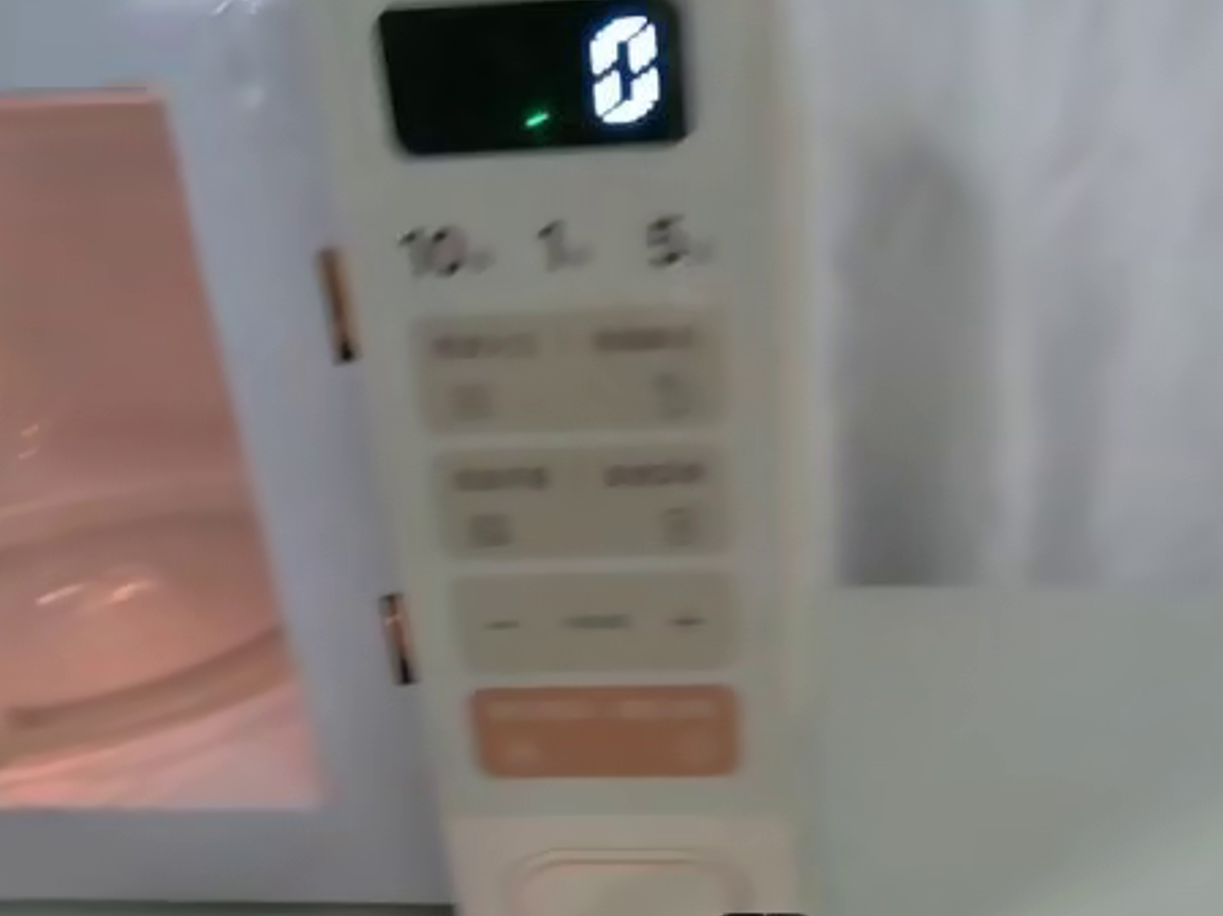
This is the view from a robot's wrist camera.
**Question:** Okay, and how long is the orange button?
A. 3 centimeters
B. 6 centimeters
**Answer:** B

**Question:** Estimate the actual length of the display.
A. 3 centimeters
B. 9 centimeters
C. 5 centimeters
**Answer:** C

